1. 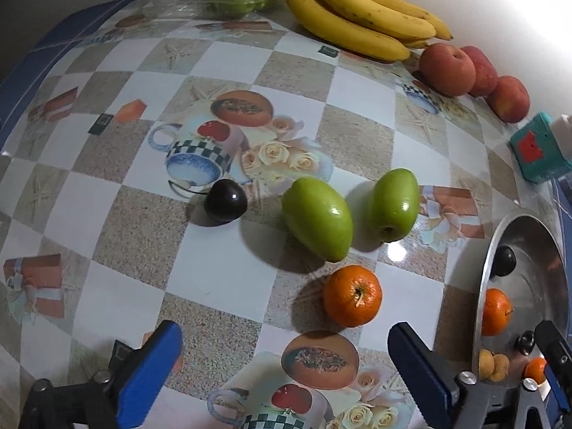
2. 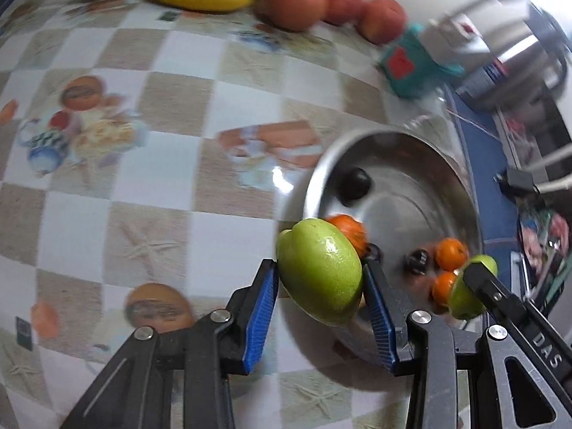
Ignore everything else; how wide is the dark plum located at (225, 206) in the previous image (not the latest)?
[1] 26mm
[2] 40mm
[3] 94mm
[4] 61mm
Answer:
1
